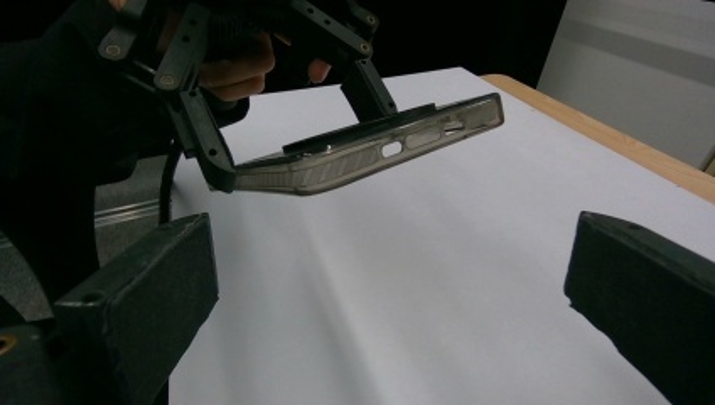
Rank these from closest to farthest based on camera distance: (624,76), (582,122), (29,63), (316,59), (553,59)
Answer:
(316,59)
(29,63)
(582,122)
(624,76)
(553,59)

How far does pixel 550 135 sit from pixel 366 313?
1.197 ft

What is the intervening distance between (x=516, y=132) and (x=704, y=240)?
0.745 ft

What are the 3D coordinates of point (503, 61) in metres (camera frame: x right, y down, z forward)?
(0.580, -0.557, 1.445)

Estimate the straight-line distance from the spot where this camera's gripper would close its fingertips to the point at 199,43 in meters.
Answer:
0.12

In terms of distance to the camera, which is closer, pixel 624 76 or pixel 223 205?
pixel 223 205

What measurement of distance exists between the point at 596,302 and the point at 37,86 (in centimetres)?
31.7

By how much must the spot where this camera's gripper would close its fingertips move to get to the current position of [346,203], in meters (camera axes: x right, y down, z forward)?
(-0.019, -0.005, 0.254)

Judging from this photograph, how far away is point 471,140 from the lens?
46.7 cm

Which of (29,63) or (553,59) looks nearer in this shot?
(29,63)

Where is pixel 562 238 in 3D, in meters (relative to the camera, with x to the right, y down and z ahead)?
(0.183, 0.033, 0.325)

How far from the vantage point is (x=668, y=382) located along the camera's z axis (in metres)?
0.07

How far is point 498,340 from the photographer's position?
0.25 meters

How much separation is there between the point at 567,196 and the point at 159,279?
1.314 ft

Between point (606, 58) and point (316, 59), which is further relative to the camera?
point (606, 58)

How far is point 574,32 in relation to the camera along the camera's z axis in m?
1.47

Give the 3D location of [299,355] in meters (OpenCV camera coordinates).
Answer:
(-0.038, 0.100, 0.239)

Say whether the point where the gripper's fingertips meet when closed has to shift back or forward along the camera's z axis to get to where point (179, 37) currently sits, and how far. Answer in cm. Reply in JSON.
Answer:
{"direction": "forward", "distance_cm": 4.1}

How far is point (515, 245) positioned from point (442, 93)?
347 mm

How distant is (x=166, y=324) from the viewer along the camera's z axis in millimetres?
64

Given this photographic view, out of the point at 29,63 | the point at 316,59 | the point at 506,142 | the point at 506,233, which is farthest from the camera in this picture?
the point at 506,142

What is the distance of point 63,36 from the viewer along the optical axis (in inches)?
8.83

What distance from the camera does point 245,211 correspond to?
1.161 feet

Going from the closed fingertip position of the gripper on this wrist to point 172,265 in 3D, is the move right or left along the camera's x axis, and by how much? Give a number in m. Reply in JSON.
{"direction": "left", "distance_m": 0.042}

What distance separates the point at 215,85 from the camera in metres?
0.23

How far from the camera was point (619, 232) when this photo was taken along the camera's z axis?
7.9 cm

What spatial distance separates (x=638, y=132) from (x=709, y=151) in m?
0.22
